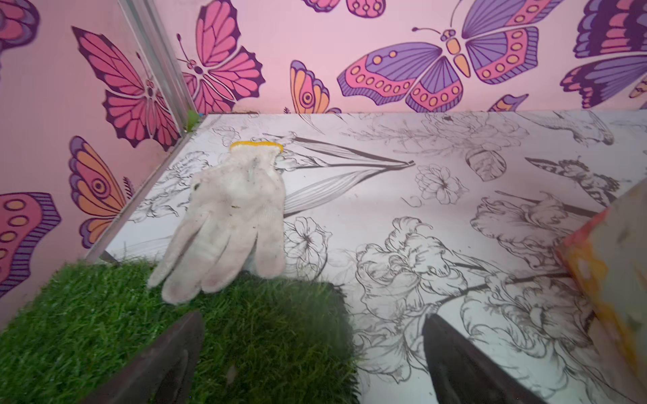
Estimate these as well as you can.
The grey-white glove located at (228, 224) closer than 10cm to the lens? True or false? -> False
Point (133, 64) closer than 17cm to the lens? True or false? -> False
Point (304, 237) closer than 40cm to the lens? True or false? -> True
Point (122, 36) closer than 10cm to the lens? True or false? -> False
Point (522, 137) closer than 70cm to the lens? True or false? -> True
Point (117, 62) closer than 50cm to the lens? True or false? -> True
